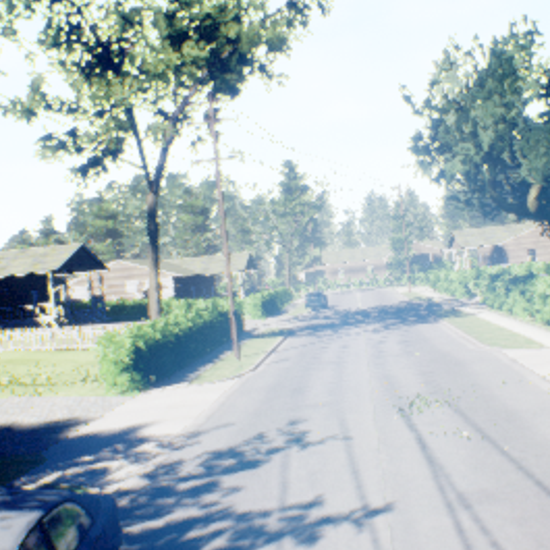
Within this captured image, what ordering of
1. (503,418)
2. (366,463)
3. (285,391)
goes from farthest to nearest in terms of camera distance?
(285,391) → (503,418) → (366,463)

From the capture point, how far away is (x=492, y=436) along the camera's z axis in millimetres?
12610

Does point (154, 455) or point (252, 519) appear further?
point (154, 455)

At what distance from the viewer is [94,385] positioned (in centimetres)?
2775

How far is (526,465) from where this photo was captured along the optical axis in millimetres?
10658

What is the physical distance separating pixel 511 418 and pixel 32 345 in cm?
3086

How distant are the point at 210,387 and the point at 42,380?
9.85 meters

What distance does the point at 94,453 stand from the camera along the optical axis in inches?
615

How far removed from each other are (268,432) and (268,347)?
17.4 m

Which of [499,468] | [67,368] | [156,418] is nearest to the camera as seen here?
[499,468]

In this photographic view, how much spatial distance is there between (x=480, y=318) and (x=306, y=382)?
16592mm

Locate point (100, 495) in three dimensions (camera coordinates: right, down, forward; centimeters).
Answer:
(-208, 272, 863)

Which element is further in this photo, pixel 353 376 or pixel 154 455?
pixel 353 376

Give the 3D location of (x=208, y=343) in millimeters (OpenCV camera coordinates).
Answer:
(-3099, 3477, 34299)

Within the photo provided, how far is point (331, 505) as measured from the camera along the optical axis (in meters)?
10.3

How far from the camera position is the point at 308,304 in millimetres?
60008

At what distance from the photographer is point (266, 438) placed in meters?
15.0

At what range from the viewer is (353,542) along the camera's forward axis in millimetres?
8758

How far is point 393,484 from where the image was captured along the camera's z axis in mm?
10765

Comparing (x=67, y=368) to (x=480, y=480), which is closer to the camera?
(x=480, y=480)

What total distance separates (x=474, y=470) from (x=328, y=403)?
24.1ft

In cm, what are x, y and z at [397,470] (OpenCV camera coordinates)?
(219, 342, 1146)

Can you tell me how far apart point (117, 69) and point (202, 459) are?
79.1ft
